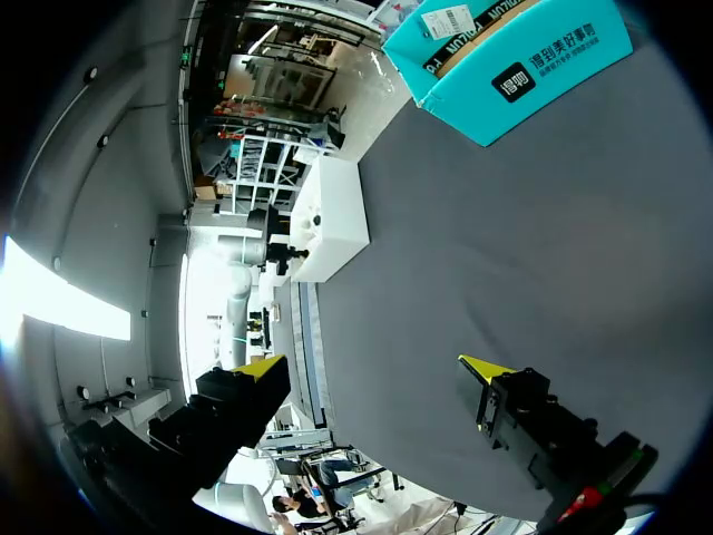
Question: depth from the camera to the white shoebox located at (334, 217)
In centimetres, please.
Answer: Approximately 60.7 centimeters

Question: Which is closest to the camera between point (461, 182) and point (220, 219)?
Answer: Point (461, 182)

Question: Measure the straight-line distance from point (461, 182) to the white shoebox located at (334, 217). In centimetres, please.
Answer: Approximately 34.8 centimeters

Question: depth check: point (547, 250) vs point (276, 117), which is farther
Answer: Point (276, 117)

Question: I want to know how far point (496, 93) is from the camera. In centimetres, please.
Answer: Approximately 21.2 centimeters

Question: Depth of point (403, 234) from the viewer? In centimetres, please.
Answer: Approximately 52.0 centimeters

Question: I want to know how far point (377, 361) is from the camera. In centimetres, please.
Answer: Approximately 59.8 centimeters

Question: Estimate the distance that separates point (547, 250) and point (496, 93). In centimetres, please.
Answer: Approximately 22.6 centimeters

